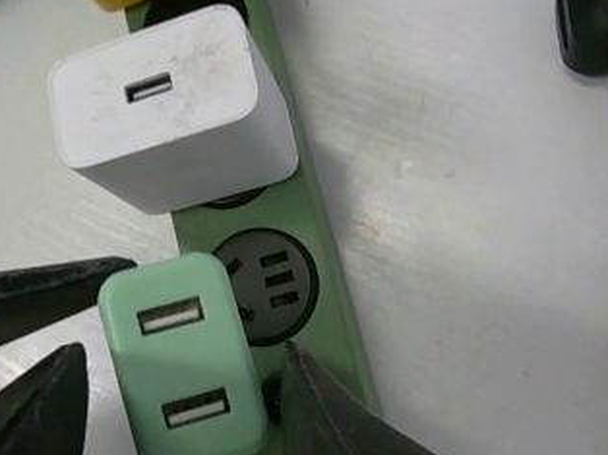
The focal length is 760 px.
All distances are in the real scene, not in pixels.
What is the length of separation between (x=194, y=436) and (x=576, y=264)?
0.155 meters

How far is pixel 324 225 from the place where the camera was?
0.243 m

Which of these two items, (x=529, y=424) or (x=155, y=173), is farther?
(x=529, y=424)

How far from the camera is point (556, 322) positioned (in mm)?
245

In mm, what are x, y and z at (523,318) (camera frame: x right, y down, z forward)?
(68, 29, 247)

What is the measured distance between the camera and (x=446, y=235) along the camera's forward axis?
256 millimetres

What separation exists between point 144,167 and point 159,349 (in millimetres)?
74

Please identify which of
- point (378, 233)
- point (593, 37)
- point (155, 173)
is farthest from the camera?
point (378, 233)

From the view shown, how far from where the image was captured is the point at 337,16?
10.91 inches

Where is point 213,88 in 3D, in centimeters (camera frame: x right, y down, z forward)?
(-2.2, -3.4, 18.6)

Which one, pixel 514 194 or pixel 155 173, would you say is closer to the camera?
pixel 155 173

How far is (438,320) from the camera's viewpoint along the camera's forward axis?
0.251 m

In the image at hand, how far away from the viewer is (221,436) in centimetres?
13.6

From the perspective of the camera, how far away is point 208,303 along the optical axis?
0.463ft

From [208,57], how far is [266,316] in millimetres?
82

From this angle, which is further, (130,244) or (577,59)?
(130,244)

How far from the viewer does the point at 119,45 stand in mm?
193

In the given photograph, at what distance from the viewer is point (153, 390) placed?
0.135 meters

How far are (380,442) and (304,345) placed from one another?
0.134 meters

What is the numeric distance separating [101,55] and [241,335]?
0.303 ft

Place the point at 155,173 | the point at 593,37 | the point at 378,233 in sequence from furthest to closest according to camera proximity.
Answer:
the point at 378,233 > the point at 593,37 > the point at 155,173

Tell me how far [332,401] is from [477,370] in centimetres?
14.5

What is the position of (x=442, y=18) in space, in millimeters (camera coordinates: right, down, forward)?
(46, -71, 270)
